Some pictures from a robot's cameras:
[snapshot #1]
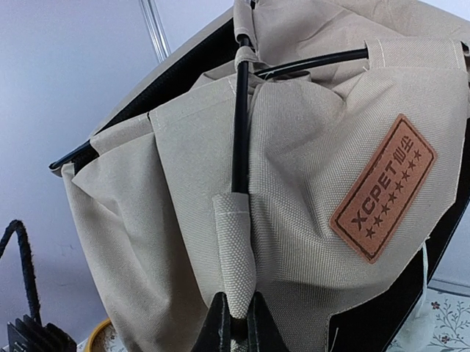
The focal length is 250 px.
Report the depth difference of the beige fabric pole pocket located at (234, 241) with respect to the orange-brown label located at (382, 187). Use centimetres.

-2.1 centimetres

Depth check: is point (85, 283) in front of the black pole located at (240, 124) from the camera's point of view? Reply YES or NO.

NO

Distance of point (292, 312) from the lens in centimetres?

9.7 centimetres

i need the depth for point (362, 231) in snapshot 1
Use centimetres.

10.2 centimetres

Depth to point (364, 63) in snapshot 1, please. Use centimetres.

13.8 centimetres

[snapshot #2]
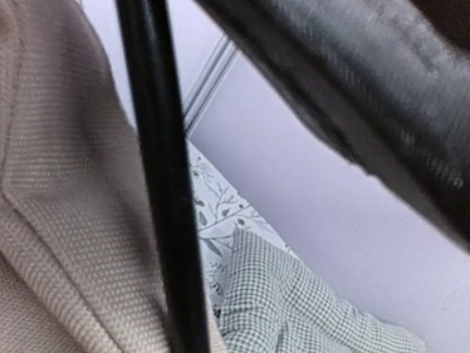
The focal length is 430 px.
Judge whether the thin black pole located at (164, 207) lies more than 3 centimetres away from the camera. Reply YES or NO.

YES

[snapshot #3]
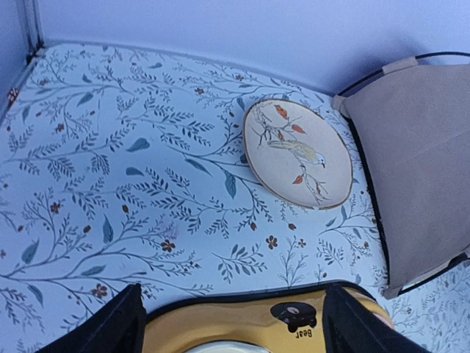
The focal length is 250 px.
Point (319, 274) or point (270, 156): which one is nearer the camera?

point (319, 274)

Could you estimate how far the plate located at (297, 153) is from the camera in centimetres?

37.6 centimetres

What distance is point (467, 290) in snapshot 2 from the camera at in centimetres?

57.8 centimetres

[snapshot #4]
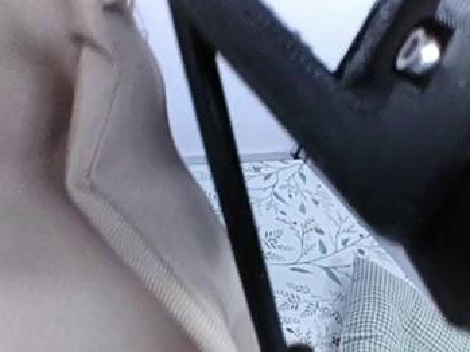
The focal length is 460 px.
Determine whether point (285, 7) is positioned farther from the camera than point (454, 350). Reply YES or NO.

YES

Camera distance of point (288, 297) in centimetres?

53.7 centimetres

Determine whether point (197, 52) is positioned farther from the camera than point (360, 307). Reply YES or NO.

NO

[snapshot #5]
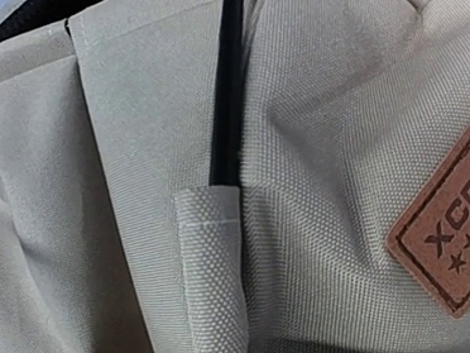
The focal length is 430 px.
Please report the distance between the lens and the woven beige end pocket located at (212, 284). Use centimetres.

8.6 centimetres

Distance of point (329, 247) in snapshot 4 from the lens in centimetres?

65.3 centimetres

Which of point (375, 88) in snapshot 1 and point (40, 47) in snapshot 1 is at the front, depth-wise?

point (375, 88) in snapshot 1

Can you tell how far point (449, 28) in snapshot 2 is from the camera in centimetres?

3.7 centimetres

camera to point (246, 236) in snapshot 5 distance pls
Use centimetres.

10.0 centimetres

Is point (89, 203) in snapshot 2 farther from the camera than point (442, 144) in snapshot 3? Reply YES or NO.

NO

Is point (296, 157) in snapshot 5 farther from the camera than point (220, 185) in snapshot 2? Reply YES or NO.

NO

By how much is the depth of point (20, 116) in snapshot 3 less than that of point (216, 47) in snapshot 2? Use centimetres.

48.5 centimetres

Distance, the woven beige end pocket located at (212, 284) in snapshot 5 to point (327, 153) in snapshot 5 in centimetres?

4.7 centimetres

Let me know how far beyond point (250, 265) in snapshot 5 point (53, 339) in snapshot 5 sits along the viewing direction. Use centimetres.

4.4 centimetres

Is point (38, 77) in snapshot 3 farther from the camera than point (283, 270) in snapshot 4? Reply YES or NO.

NO

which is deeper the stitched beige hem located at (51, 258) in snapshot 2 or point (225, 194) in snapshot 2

point (225, 194) in snapshot 2

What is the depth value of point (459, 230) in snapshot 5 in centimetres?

10.6 centimetres

